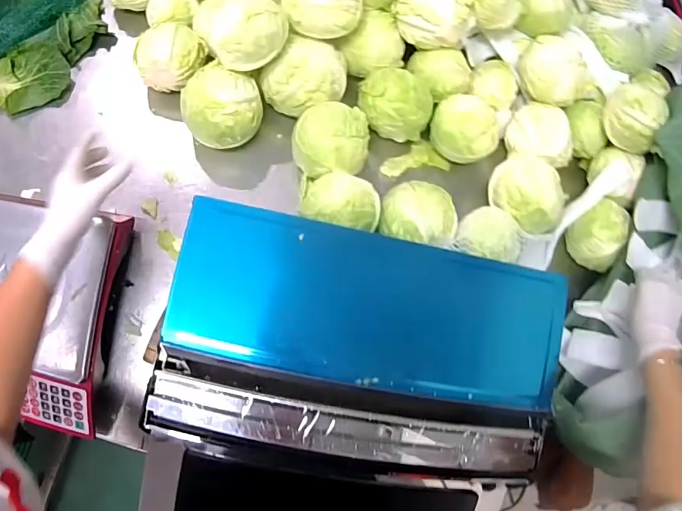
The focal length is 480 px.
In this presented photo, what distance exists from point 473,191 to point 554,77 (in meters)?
0.248

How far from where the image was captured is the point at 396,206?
2.128 feet

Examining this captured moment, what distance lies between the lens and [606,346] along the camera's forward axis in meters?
0.621

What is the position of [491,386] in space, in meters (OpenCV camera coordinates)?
(0.185, 0.160, 0.544)

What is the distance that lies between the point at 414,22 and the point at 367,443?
586 mm

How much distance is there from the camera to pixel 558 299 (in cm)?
55.9

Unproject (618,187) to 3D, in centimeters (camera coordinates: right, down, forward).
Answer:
(47.5, -10.8, 70.5)

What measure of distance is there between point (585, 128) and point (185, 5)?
2.386 feet

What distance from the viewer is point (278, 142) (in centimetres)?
74.2

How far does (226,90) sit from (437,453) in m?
0.547

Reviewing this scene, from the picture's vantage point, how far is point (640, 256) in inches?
24.63

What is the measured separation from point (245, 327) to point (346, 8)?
459 millimetres

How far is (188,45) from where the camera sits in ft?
2.149

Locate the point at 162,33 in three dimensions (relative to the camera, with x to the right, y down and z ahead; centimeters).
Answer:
(-26.9, -34.2, 63.9)

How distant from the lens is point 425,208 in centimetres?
63.7

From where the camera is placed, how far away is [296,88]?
660 mm

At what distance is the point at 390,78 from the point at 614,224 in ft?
1.399

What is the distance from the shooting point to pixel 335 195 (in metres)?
0.619
